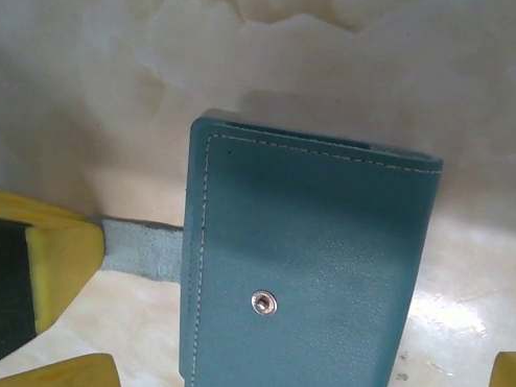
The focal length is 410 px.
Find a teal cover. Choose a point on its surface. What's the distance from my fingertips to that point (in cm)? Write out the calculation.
Where the fingertips would meet: pixel (304, 373), depth ≈ 9.3 cm
Teal cover: pixel (314, 221), depth ≈ 11.9 cm
Forward = object depth - fingertip depth = 11.9 - 9.3 = 2.6 cm
Right of the fingertips ≈ 0.3 cm
Down from the fingertips ≈ -3.4 cm
Distance = √(forward² + right² + down²) = √(2.6² + 0.3² + (-3.4)²) = 4.3 cm
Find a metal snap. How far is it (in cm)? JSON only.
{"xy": [263, 301], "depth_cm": 13.1}
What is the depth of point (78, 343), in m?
0.176
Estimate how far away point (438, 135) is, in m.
0.123
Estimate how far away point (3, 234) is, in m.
0.108
